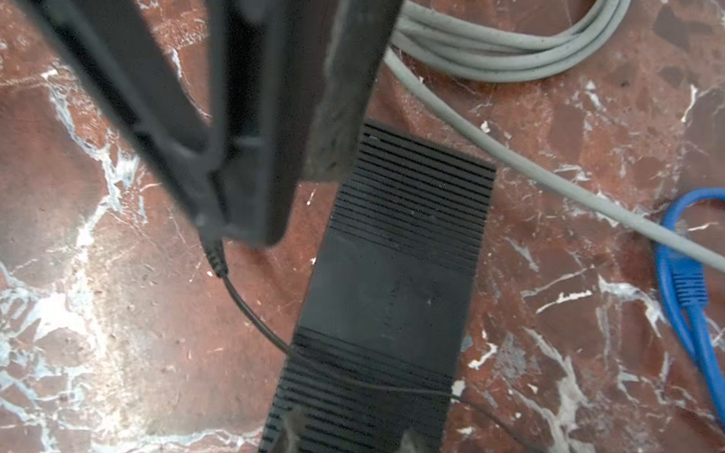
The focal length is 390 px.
> Need to know the nearer one: the spot at <250, 392> or the spot at <674, 300>.
the spot at <250, 392>
> Does the spot at <36, 190> fall at a range of less than 0.3 meters from the camera?
yes
> Say whether the spot at <452, 5> sits closer to the lens than the spot at <70, 91> does.
no
> If I'm looking through this camera, how far away is the spot at <702, 332>? Answer in m. Round it.
0.19 meters
> What depth does the camera see the spot at <672, 435> at? Answer in m. Round it.
0.19 meters
> How much is the distance from the spot at <702, 332> to the spot at <70, 91>? Answer in m. Round it.
0.32 meters
